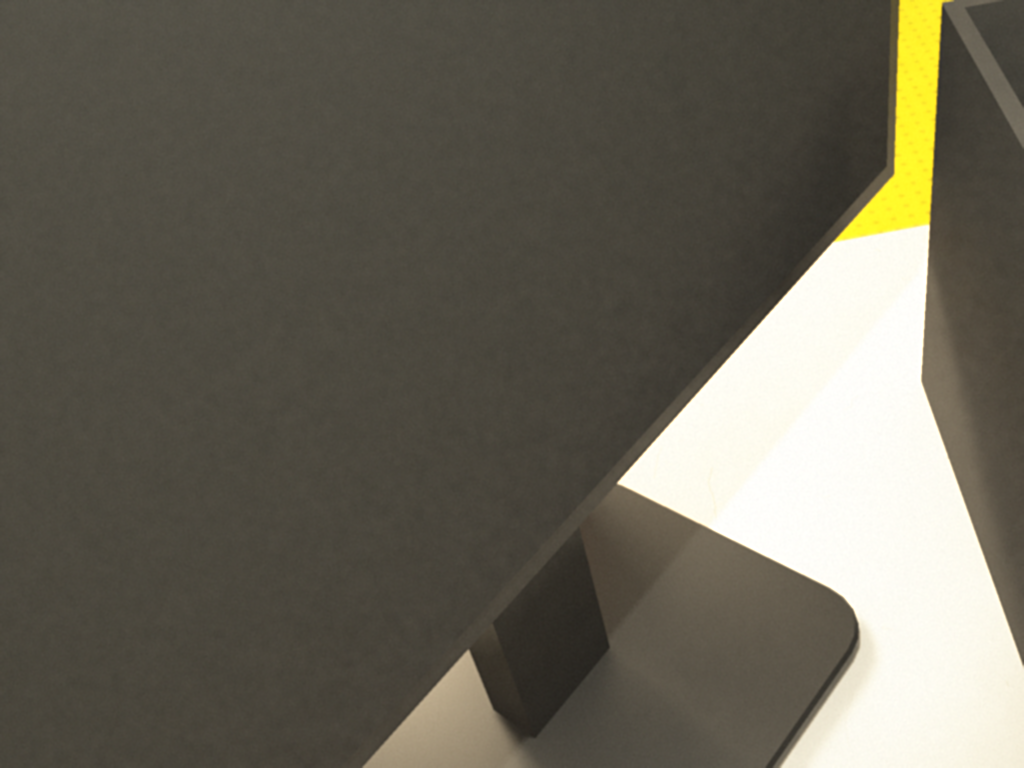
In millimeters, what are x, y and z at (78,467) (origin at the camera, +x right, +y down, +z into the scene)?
(-100, 19, 274)

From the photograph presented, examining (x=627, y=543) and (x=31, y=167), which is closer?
(x=31, y=167)

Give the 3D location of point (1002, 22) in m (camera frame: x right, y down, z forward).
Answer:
(0.200, -0.147, 0.482)

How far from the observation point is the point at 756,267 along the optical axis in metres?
0.499

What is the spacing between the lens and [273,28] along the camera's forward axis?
0.892ft

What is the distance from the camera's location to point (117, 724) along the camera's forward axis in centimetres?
31.2

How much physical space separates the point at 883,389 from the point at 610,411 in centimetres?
24.7

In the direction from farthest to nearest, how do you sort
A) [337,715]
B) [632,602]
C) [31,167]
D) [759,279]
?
[632,602], [759,279], [337,715], [31,167]

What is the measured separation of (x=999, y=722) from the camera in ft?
1.618

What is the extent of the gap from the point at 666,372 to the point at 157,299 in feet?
0.803

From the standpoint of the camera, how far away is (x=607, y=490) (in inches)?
18.50

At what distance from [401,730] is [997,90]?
14.29 inches

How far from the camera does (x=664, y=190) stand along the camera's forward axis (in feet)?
1.388

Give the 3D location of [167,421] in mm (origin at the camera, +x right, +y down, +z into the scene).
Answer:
(-84, 9, 289)

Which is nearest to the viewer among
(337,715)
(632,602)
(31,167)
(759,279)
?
(31,167)

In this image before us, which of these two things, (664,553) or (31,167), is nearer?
(31,167)

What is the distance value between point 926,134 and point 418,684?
66.73 inches

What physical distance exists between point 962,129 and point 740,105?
0.104 metres

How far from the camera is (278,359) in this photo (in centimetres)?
30.9

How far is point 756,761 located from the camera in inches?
19.35

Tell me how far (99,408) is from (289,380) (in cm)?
5.6

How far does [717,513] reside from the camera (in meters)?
0.599
